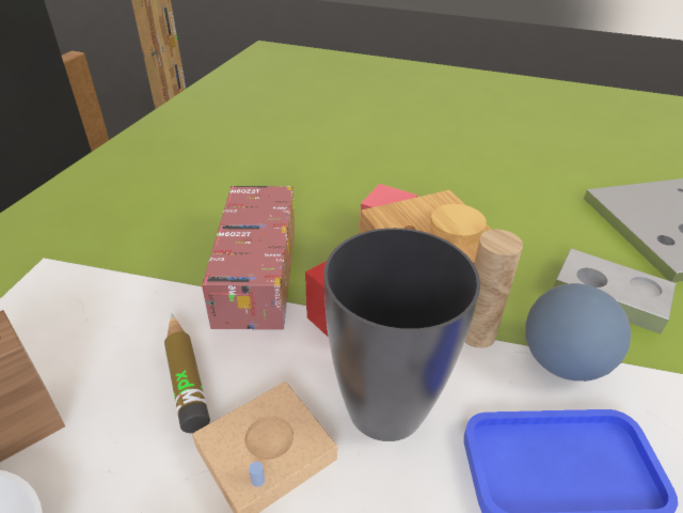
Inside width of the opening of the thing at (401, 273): 7.9 cm
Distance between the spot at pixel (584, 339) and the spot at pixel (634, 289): 13.6 cm
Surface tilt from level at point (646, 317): 89 deg
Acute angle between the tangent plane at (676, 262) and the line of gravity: 89 deg
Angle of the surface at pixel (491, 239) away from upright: 90 deg
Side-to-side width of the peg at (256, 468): 0.8 cm
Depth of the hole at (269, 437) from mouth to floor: 0.5 cm
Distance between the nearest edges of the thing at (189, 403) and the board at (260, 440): 0.7 cm
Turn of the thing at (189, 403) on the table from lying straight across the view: 68 deg
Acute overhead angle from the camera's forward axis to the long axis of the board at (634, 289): 59 deg
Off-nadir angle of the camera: 51 deg
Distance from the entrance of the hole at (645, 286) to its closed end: 0.3 cm
